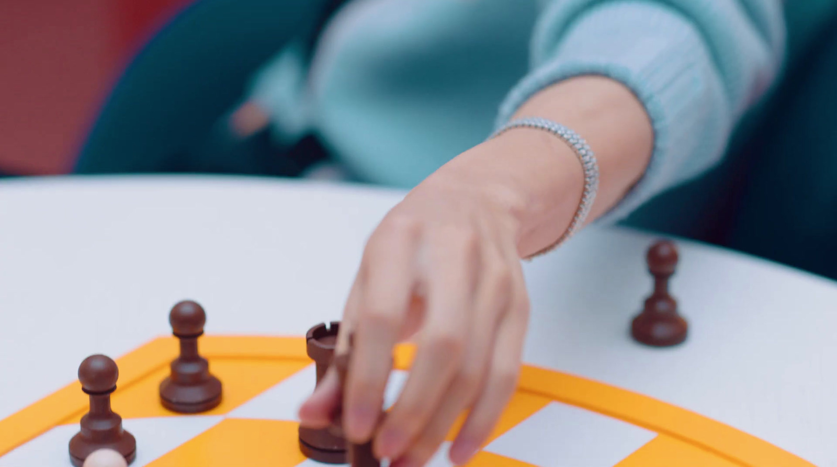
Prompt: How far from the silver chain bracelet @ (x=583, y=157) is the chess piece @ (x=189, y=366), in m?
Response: about 0.19 m

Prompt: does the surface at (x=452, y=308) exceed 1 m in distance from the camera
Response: no

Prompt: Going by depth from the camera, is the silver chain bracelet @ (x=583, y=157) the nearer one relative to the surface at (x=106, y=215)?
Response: yes

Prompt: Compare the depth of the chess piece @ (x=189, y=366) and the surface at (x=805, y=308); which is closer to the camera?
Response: the chess piece @ (x=189, y=366)

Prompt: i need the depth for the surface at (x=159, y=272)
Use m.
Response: about 0.65 m

